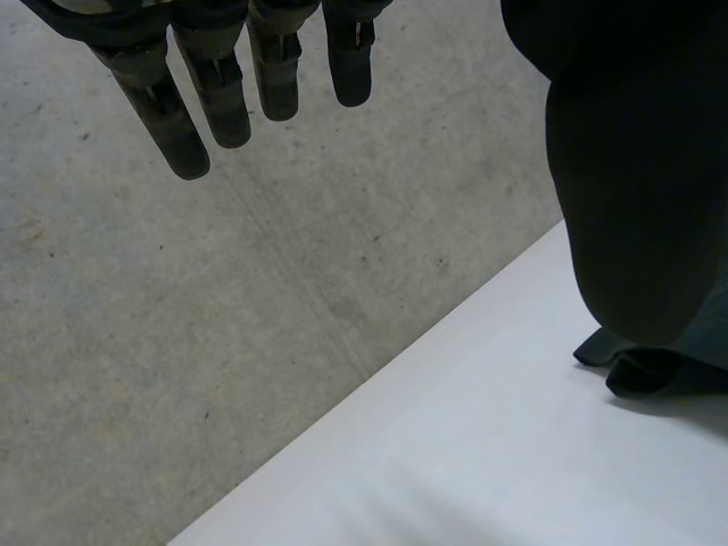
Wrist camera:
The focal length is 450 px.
Input: Is the spot at pixel (596, 358) farther from the camera than the spot at pixel (17, 187), or is it the other way around? Answer in a sentence.
Output: Ranking the spot at pixel (596, 358) and the spot at pixel (17, 187) by depth, the farther comes out as the spot at pixel (17, 187).
Input: Is the spot at pixel (0, 118) farther from the camera than the spot at pixel (479, 243), or is it the other way around? Answer in a sentence.
Output: Ranking the spot at pixel (0, 118) and the spot at pixel (479, 243) by depth, the farther comes out as the spot at pixel (479, 243).
Input: Is the spot at pixel (174, 288) farther from the camera than the spot at pixel (407, 324), or is it the other way around? Answer in a sentence.
Output: Ranking the spot at pixel (174, 288) and the spot at pixel (407, 324) by depth, the farther comes out as the spot at pixel (407, 324).
Input: Can you measure the spot at pixel (596, 358) to the spot at pixel (174, 288)? In cm, please. Answer in a sentence.
Output: The vector from the spot at pixel (596, 358) to the spot at pixel (174, 288) has a length of 49.9 cm.
Input: What depth does the camera see the spot at pixel (276, 205) at? In cm, please. Answer in a sentence.
Output: The picture puts the spot at pixel (276, 205) at a depth of 65.3 cm.
